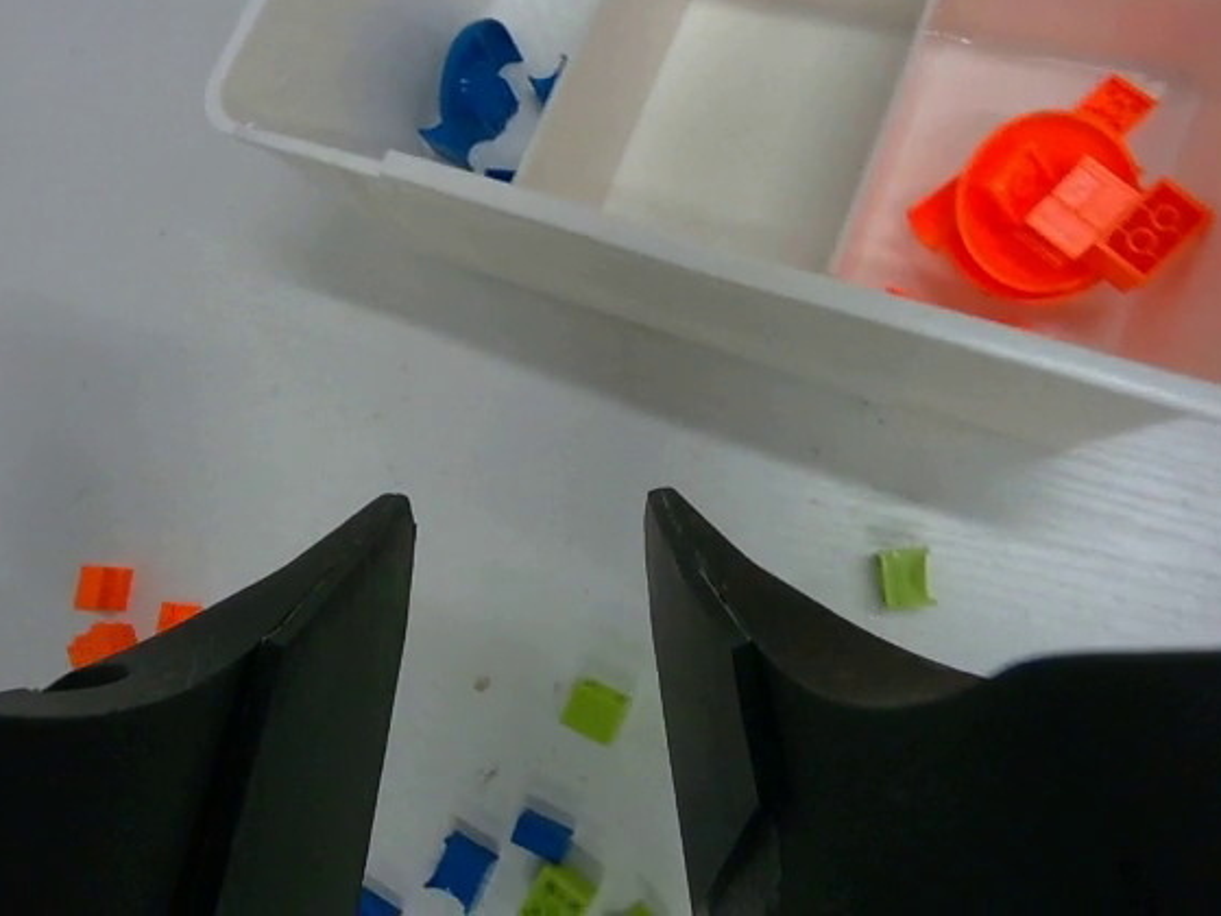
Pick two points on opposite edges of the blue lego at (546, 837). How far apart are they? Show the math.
Real span ≈ 1.7 cm
Edge pixels: (516, 822), (567, 848)
Apparent span = √((567 - 516)² + (848 - 822)²) = 57 px
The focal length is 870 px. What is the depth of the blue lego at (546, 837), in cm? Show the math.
Depth = focal length · real span / apparent span = 870 · 1.7 / 57 = 25.9 cm
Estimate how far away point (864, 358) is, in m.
0.214
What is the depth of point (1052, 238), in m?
0.220
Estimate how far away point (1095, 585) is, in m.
0.234
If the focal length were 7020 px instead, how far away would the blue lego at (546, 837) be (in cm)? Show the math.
Depth = focal length · real span / apparent span = 7020 · 1.7 / 57 = 209.4 cm
